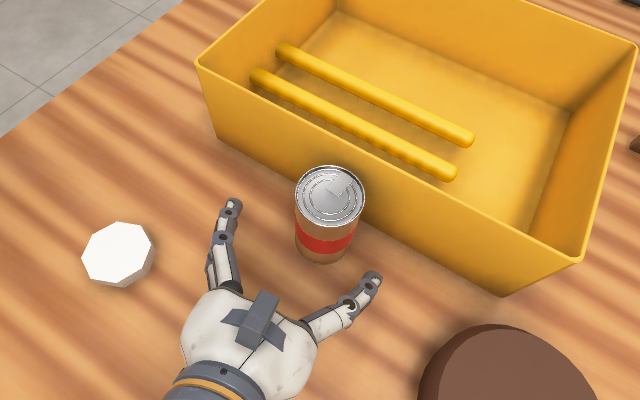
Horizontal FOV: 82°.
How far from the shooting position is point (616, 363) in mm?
363

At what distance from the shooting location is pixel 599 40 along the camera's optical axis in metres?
0.422

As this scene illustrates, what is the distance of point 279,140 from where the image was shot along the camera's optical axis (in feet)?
1.237

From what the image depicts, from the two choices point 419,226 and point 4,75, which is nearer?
point 419,226

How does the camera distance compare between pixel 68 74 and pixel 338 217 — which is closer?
pixel 338 217

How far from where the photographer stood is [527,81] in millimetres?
503

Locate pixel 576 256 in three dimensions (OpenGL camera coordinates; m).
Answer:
(0.199, -0.044, -0.287)

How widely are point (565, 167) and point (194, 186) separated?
1.380 feet

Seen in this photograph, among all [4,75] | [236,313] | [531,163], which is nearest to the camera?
[236,313]

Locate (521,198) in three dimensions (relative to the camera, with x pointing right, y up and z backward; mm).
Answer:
(240, 2, -439)

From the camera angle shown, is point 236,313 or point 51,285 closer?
point 236,313

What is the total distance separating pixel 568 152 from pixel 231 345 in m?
0.425

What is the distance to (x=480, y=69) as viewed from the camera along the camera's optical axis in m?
0.526

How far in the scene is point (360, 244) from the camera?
40.6 centimetres

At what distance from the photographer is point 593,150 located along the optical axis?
0.365m

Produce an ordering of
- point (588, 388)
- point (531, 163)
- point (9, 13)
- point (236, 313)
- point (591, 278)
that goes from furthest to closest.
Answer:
point (9, 13) > point (531, 163) > point (591, 278) > point (588, 388) > point (236, 313)

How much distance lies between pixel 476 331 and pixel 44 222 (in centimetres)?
44.9

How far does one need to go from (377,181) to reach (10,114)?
1.822 meters

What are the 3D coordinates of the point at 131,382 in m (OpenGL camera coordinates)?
(-0.169, -0.164, -0.331)

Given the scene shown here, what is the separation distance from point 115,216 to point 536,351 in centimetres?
43.3

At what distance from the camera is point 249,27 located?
15.95 inches

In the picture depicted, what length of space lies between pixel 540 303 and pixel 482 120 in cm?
24.0

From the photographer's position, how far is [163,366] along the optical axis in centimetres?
33.9
